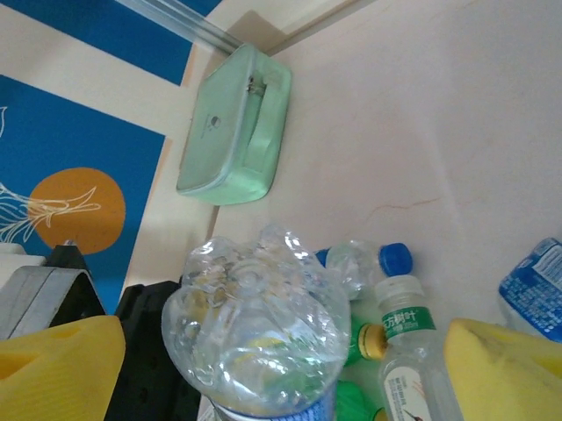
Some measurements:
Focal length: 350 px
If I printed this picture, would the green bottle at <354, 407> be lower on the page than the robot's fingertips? Yes.
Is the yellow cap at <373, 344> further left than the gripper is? no
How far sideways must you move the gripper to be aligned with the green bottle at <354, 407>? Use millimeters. 62mm right, approximately.
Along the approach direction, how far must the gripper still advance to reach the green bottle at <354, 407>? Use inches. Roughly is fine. Roughly 5in.
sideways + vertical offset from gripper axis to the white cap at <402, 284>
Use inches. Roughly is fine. Move 4in right and 4in down.
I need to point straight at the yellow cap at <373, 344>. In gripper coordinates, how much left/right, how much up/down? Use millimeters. Go 78mm right and 161mm down.
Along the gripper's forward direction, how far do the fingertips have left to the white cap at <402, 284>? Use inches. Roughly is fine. Approx. 6in.
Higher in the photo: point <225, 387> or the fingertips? In the photo, the fingertips appear higher than point <225, 387>.
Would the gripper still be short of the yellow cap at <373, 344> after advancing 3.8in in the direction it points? yes
